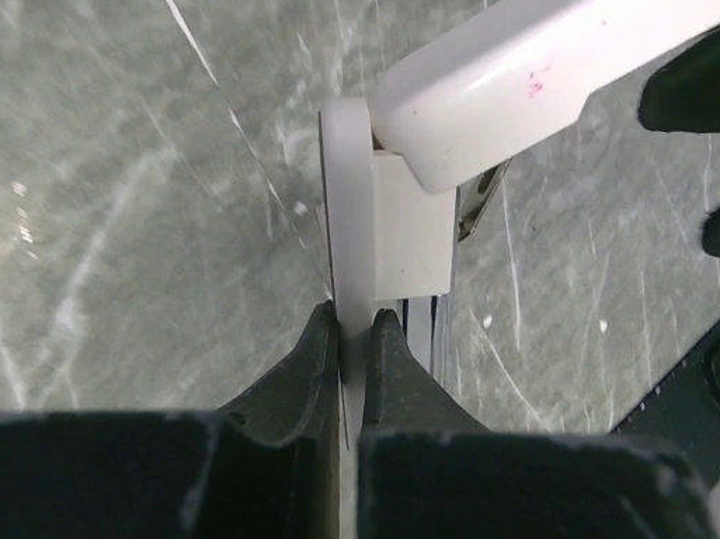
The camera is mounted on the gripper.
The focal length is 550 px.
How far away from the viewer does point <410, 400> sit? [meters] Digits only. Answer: 0.084
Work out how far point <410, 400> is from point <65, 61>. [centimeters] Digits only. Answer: 24.5
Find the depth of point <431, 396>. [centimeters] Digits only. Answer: 8.7
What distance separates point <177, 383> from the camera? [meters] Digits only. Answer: 0.274
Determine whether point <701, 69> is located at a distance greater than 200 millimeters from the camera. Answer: No.
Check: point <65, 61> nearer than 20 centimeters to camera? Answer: No.
